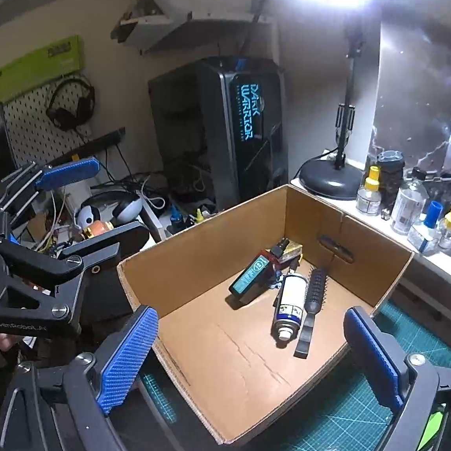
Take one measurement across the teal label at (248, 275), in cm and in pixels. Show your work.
True size ≈ 7.6 cm
Edges: (235, 291), (265, 257)
Size in the image = √((265 − 235)² + (291 − 257)²) = 45 px
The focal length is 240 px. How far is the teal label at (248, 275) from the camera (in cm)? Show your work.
Depth = focal length × true size / size in the image = 240 × 7.6 / 45 = 40.5 cm
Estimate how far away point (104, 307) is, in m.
0.436
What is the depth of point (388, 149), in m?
0.354
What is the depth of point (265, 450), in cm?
23.5
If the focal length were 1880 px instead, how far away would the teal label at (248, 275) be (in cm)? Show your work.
Depth = focal length × true size / size in the image = 1880 × 7.6 / 45 = 317.5 cm
